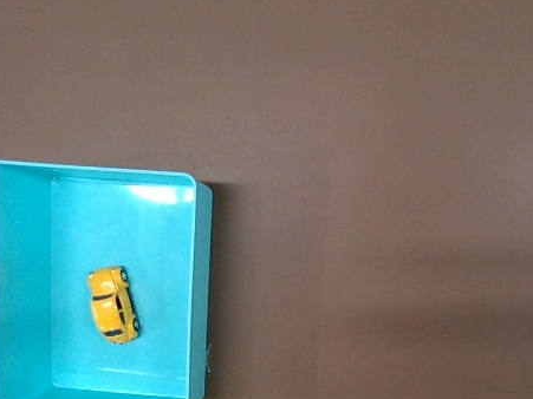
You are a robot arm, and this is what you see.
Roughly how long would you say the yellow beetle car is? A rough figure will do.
The real-world length of the yellow beetle car comes to approximately 10 centimeters.

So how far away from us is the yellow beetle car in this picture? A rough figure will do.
The distance between the lens and the yellow beetle car is 60 centimeters.

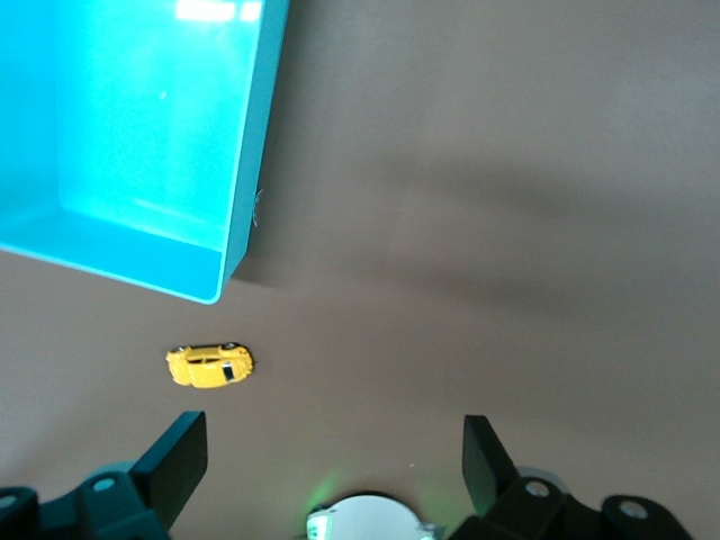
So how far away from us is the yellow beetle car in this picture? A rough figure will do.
The distance between the lens and the yellow beetle car is 53 centimeters.

